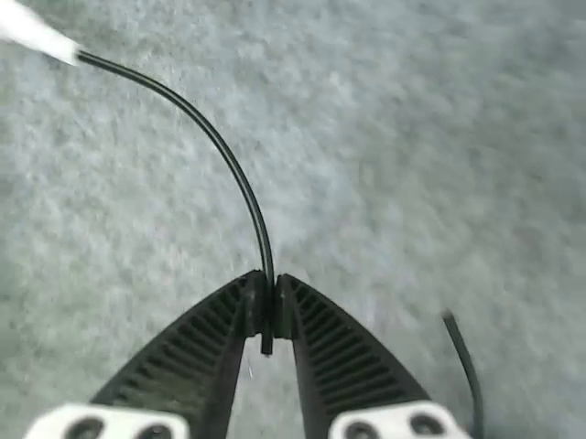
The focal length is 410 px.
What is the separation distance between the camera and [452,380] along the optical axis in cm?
21.9

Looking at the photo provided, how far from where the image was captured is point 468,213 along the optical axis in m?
0.19

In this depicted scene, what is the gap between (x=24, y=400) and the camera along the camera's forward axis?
0.702 feet

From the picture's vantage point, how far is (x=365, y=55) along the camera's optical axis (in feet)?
0.54

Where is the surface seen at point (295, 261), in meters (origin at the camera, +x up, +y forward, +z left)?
(-0.019, 0.194, 0.003)

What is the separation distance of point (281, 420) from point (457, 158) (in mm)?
162

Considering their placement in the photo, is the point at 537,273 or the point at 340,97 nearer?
the point at 340,97

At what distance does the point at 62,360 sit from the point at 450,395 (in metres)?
0.20

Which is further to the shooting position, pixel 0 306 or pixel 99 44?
pixel 0 306

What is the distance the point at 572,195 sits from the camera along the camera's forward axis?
0.19 meters

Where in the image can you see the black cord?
[219, 144]

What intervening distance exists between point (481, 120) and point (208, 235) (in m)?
0.13

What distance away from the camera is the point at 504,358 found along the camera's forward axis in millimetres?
216

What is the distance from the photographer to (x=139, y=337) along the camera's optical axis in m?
0.20

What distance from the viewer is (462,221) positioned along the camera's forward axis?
0.623 feet

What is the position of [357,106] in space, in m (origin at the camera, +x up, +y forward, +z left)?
(0.047, 0.171, -0.023)

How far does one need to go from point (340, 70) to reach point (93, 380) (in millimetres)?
192
